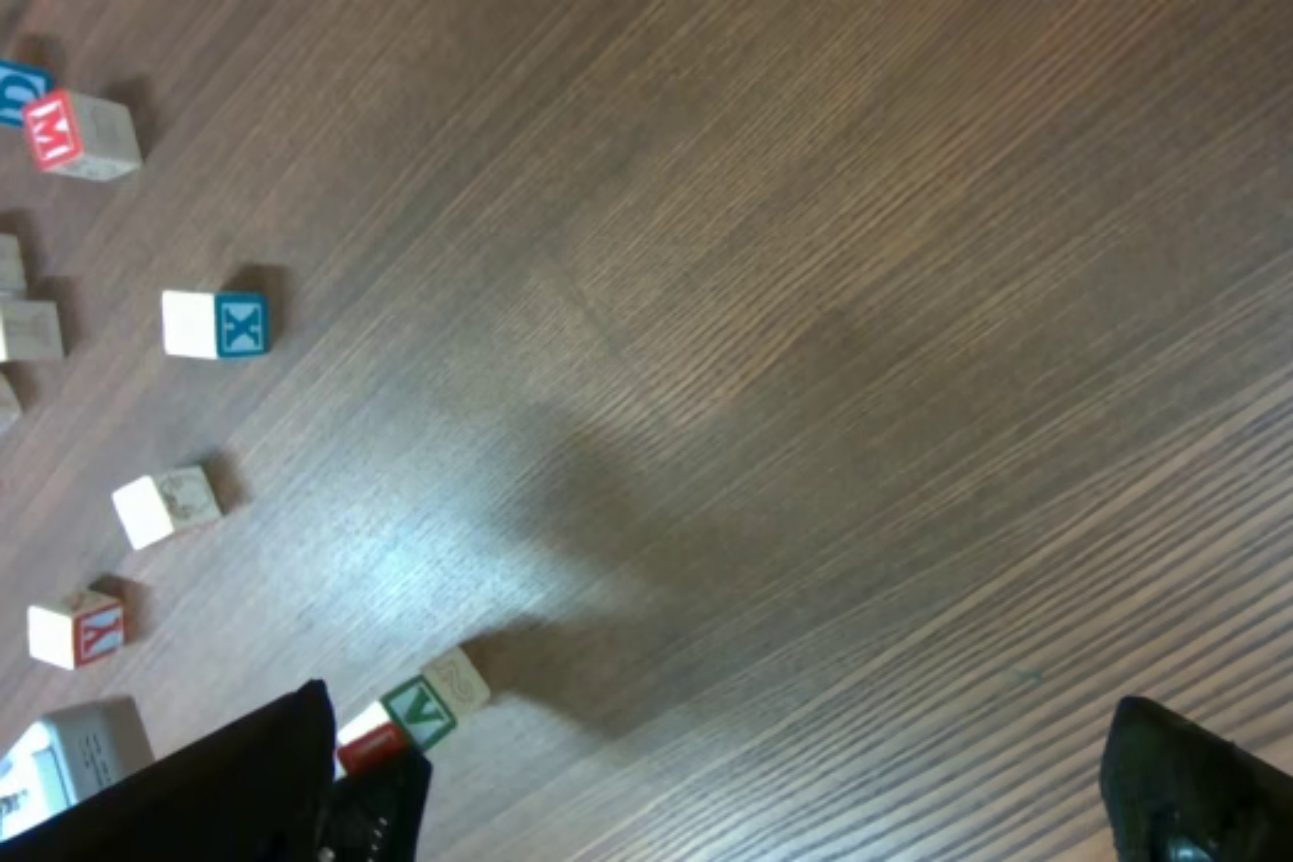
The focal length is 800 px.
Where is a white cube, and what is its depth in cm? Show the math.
Location: (166, 503)
Edges: (154, 476), (176, 533)
Apparent span = √((176 − 154)² + (533 − 476)²) = 61 px
Physical span ≈ 3.0 cm
Distance = focal length × physical span / apparent span = 800 × 3.0 / 61 = 39.3 cm
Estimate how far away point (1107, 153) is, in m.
0.279
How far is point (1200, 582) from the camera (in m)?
0.291
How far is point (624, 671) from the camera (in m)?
0.362
